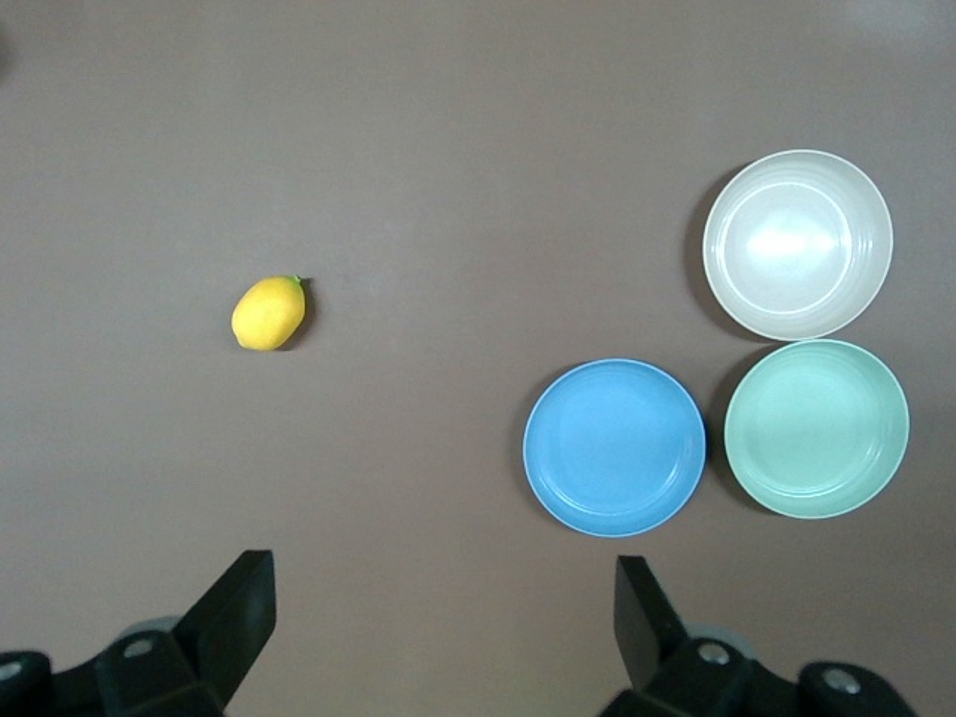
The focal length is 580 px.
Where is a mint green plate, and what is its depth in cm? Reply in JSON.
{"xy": [817, 414], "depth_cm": 63.3}
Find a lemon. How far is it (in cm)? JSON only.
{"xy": [271, 312], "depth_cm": 59.4}
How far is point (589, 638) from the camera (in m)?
0.675
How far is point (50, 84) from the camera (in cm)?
63.1
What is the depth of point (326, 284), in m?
0.645
